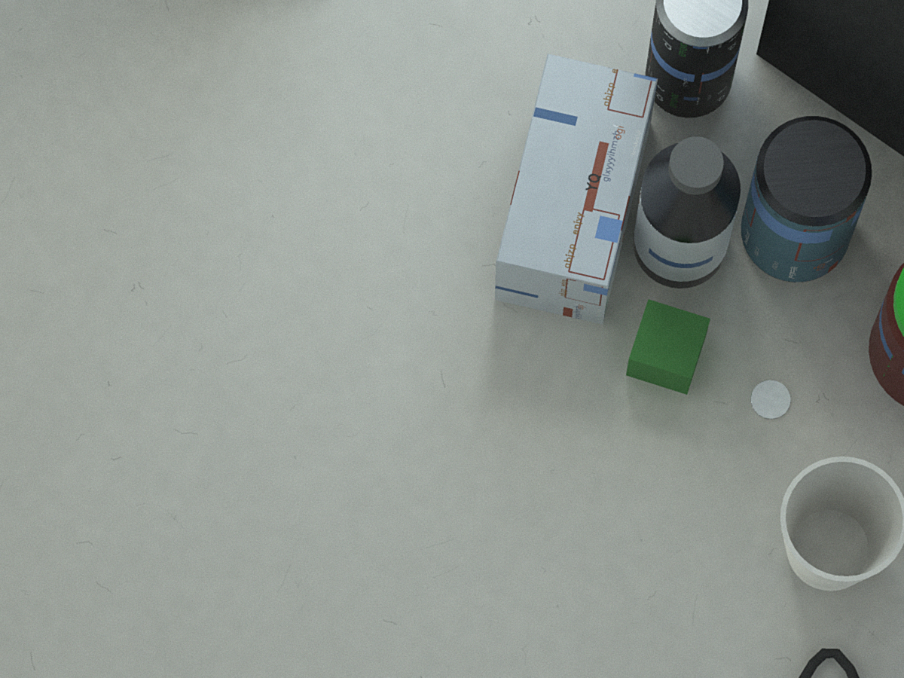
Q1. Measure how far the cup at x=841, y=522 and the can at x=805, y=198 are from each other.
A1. 0.20 metres

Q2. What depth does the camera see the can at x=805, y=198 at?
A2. 1.98 metres

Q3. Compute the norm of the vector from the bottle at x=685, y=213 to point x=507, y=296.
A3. 0.15 metres

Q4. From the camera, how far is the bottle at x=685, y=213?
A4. 1.97 metres

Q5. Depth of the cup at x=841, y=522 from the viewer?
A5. 2.05 metres

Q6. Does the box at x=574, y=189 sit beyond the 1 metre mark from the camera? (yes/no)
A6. yes

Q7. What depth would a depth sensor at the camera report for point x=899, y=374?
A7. 2.02 metres

